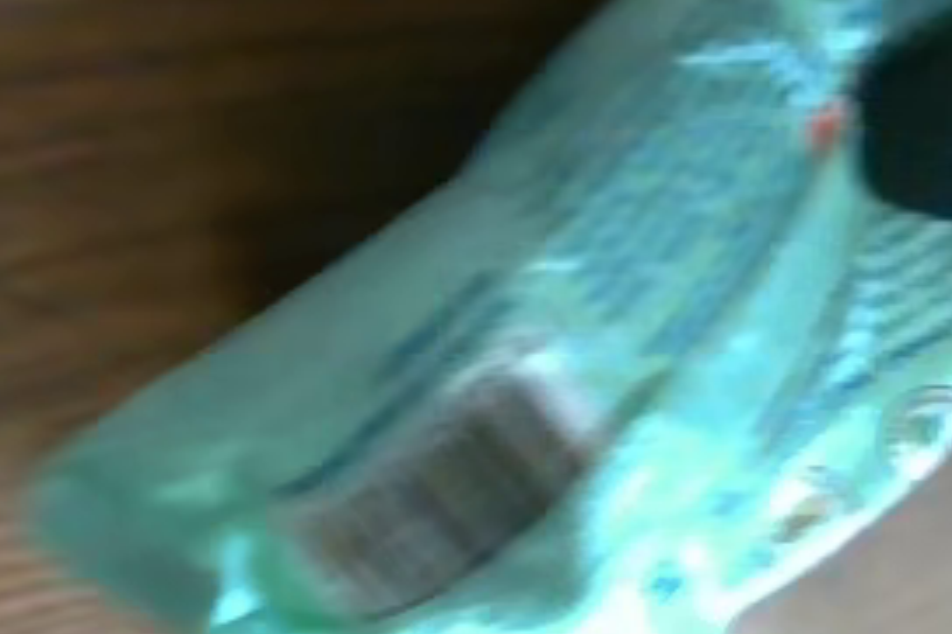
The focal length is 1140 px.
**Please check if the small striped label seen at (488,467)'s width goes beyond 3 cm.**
no

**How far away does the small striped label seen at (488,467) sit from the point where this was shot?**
10.2 cm

